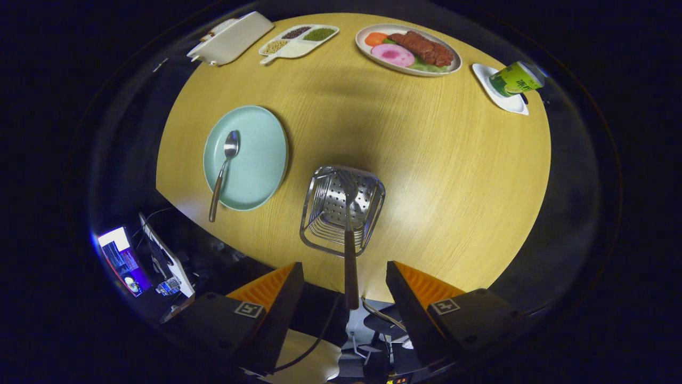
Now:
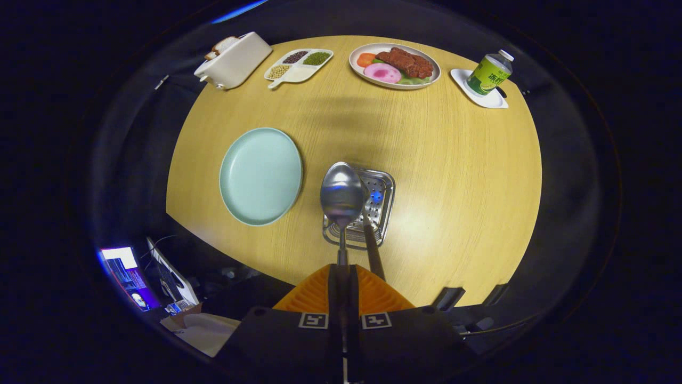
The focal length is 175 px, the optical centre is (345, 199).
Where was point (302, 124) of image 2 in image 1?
[293, 102]
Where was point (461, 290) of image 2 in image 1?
hidden
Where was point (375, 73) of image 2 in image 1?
[384, 54]
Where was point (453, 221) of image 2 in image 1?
[444, 225]
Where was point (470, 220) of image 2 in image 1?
[462, 227]
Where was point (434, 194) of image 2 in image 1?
[429, 195]
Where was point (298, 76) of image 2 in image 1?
[295, 51]
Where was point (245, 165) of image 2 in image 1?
[230, 146]
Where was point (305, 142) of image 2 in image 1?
[294, 123]
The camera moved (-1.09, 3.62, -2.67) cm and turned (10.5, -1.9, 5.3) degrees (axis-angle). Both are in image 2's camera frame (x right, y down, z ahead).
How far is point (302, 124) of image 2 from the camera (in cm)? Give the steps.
In image 1: (293, 102)
Lens distortion: too large to triangulate
Depth by eye ≈ 30.6 cm
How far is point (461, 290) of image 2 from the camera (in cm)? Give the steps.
In image 1: hidden, so can't triangulate
Depth by eye ≈ 26.1 cm
